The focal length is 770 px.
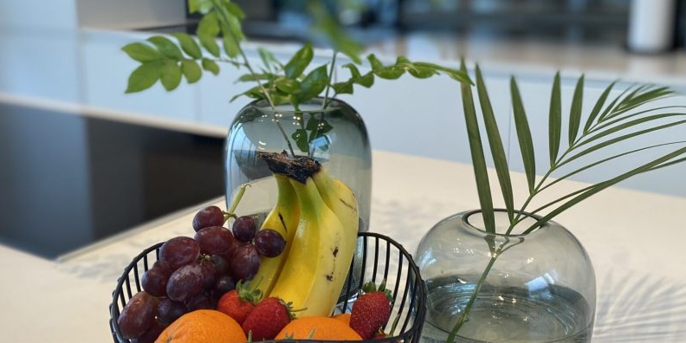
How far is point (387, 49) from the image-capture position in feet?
8.37

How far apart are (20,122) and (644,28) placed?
5.89ft

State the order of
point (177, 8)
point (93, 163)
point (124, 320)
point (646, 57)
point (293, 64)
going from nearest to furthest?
1. point (124, 320)
2. point (293, 64)
3. point (177, 8)
4. point (93, 163)
5. point (646, 57)

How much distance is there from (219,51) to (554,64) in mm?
1639

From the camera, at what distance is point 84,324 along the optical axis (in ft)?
2.45

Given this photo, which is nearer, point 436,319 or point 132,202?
point 436,319

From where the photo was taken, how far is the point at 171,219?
103cm

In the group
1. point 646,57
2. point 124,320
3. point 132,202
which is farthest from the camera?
point 646,57

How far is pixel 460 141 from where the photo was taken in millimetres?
1097

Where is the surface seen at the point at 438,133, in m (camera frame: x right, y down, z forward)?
(0.14, -0.05, 1.11)

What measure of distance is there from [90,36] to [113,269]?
20.0 inches

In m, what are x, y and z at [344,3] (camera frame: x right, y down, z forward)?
(0.00, -0.07, 0.32)

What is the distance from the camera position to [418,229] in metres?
0.96

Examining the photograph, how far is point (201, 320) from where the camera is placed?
518 mm

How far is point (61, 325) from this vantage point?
29.3 inches

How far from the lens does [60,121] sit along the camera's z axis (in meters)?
1.74

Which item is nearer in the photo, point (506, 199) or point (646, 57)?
point (506, 199)

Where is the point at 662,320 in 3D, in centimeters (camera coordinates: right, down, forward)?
(31, 14, 75)

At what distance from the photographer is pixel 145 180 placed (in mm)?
1233

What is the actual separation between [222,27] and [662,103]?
90 cm

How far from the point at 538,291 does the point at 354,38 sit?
317 mm

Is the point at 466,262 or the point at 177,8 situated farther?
the point at 177,8

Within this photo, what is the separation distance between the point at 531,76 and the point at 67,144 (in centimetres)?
114
